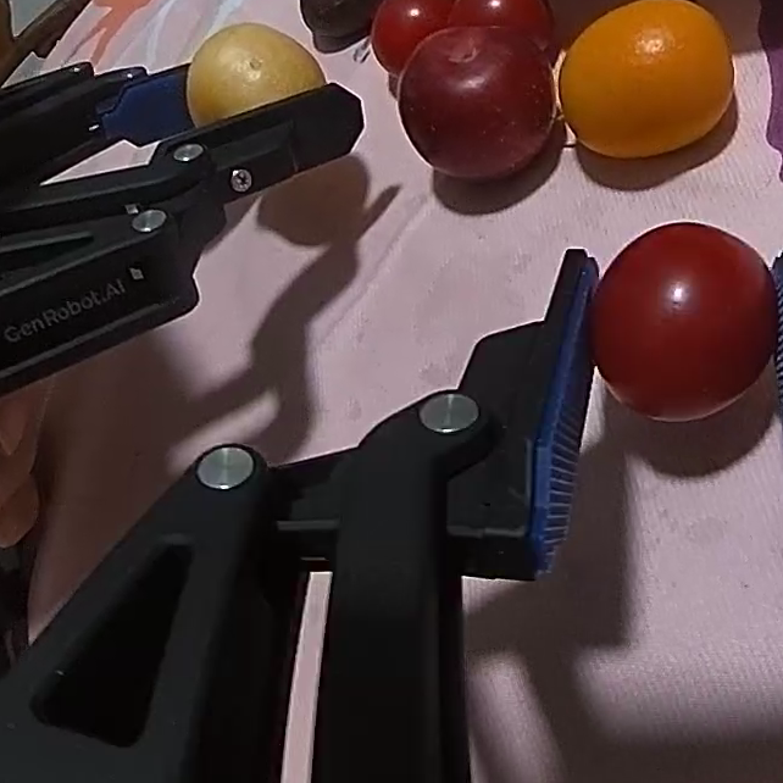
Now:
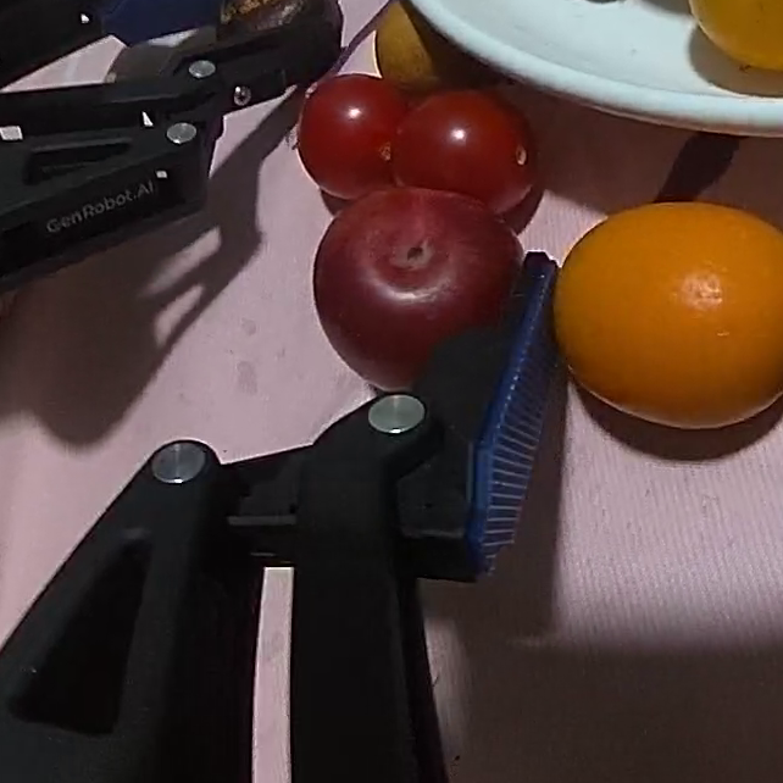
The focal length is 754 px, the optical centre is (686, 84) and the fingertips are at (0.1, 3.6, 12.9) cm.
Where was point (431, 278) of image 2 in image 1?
[479, 69]
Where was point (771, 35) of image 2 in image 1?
out of view
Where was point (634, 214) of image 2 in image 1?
[618, 10]
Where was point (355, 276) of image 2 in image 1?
[425, 70]
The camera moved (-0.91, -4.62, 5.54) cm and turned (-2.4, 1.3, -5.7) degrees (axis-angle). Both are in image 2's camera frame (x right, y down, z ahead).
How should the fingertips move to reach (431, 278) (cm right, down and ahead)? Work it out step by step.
Same point in image 1: (479, 69)
Lens distortion: significant, but it mostly cancels in the depth
With the camera's turn undone = (479, 69) rotated by (2.4, -1.3, 5.7) degrees = (464, 16)
Parallax in y = 16 - 278 = -262 px
Pixels from centre = 16 - 84 = -68 px
Depth = (focal length * move down - pixels from centre * move ahead) / parallax = (754 * (-4.62) - (-68) * 5.54) / (-262) = (-3483.48 - (-376.72)) / (-262) = -3106.76 / (-262) = 11.9 cm
Right of the camera ≈ -4.3 cm
Down from the camera ≈ 3.2 cm
Offset = (right, down, depth) - fingertips = (-4.3, 3.2, 11.9) - (0.1, 3.6, 12.9) = (-4.4, -0.4, -1.0) cm
Would closing now pinch that exact spot? maybe
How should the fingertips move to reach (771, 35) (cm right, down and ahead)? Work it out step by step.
Same point in image 1: out of view, so can't triangulate
Depth by eye ≈ 13.6 cm
Right of the camera = (x - centre x) * depth / focal length = (771 - 686) * 13.6 / 754 = 1.5 cm
Down from the camera = (y - centre y) * depth / focal length = (35 - 84) * 13.6 / 754 = -0.9 cm
Offset = (right, down, depth) - fingertips = (1.5, -0.9, 13.6) - (0.1, 3.6, 12.9) = (1.4, -4.5, 0.7) cm
Would closing now pinch that exact spot? no
